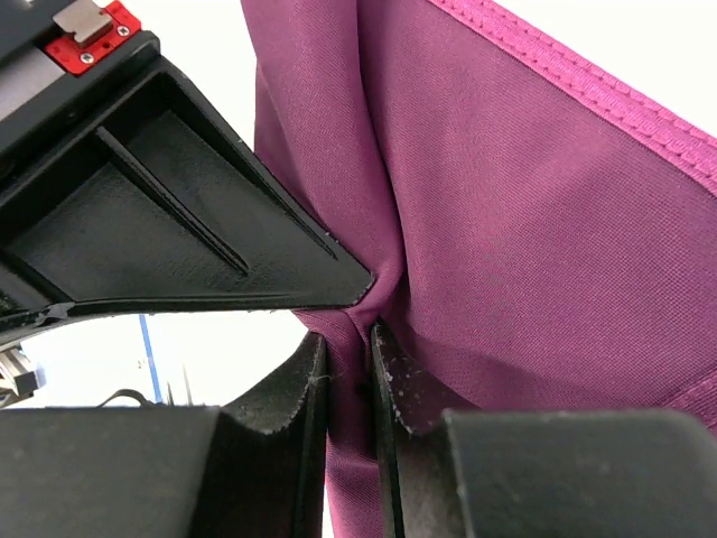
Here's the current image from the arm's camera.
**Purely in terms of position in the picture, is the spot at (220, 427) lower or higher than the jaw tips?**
lower

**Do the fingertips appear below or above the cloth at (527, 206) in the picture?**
below

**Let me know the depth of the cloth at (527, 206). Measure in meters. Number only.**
0.107

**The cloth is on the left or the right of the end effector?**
right

